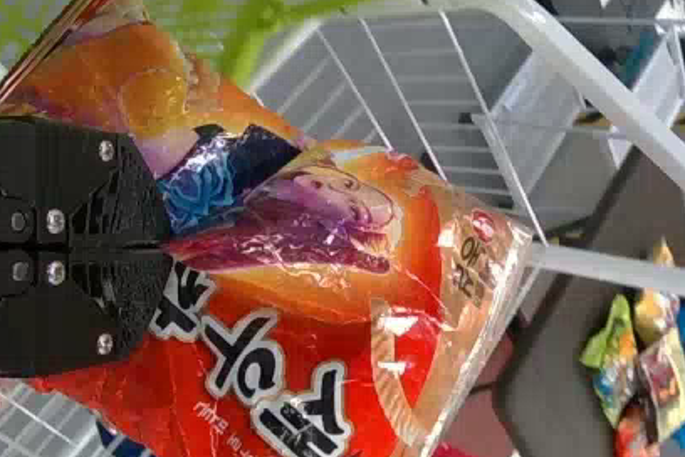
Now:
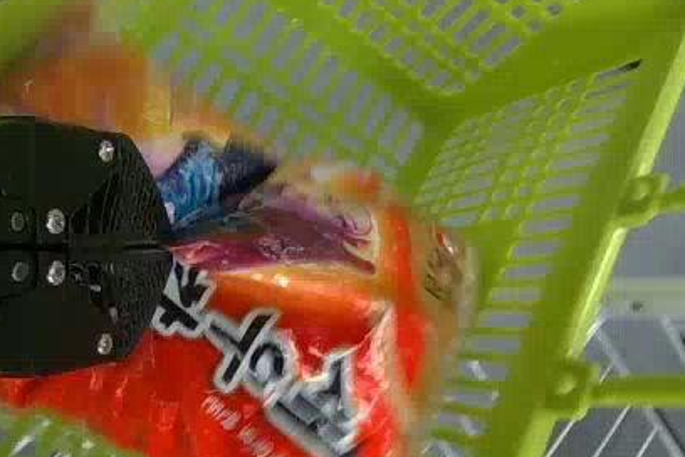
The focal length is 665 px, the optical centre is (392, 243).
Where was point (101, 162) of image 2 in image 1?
on the gripper
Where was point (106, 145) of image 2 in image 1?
on the gripper
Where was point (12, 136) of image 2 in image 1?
on the gripper
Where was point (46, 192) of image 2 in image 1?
on the gripper
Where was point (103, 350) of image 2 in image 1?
on the gripper
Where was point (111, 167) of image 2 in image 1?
on the gripper
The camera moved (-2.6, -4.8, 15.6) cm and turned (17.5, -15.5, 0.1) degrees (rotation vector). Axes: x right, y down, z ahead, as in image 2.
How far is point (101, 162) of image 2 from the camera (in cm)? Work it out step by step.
Match in image 1: it moves with the camera, so can't triangulate
Depth by eye ≈ 14.2 cm
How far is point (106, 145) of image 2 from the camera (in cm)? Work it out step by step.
Match in image 1: it moves with the camera, so can't triangulate
Depth by eye ≈ 14.4 cm
